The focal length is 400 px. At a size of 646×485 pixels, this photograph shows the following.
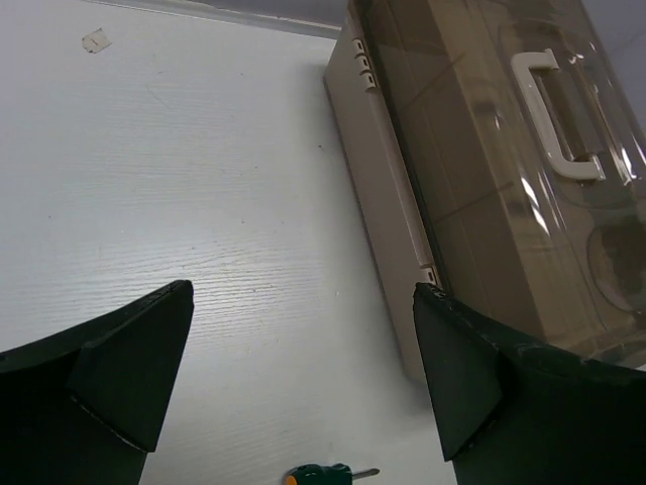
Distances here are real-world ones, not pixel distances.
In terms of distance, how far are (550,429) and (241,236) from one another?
1.197 feet

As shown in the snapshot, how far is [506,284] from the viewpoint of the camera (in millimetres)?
288

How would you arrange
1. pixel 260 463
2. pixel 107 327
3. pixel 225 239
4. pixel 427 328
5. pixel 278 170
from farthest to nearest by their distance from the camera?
pixel 278 170
pixel 225 239
pixel 260 463
pixel 427 328
pixel 107 327

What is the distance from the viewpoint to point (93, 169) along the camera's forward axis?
1.222 ft

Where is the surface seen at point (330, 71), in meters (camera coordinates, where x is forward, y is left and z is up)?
(0.472, -0.018, 0.209)

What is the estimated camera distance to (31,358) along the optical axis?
7.7 centimetres

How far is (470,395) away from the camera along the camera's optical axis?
94 millimetres

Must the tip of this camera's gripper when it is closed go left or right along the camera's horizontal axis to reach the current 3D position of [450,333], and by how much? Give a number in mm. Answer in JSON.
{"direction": "right", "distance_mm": 42}

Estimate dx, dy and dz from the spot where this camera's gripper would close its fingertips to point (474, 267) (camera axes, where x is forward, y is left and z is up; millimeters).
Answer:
(161, -131, 0)

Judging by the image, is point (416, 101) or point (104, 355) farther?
point (416, 101)

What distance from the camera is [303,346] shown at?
40.0 centimetres

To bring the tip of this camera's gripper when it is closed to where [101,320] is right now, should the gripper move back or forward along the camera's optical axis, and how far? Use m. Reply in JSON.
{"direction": "back", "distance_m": 0.047}

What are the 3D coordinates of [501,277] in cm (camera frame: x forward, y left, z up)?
(29.1, -13.7, -2.3)

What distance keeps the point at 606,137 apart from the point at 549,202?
0.097m

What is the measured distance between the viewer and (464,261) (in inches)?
12.56

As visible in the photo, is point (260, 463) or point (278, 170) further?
point (278, 170)

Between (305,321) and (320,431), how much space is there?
0.106 meters

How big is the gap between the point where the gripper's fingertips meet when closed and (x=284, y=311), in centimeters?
25.9

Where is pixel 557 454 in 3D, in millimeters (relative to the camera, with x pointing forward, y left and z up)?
(64, -40, -34)

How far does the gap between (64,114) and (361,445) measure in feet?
1.425

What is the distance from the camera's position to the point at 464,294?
32.3cm

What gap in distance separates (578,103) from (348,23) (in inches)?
8.98

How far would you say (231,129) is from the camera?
43.8cm

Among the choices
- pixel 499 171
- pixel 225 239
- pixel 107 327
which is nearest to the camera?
pixel 107 327

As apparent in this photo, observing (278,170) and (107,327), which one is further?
(278,170)

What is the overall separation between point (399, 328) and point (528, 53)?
0.904 ft

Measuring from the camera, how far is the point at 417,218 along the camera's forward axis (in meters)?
0.351
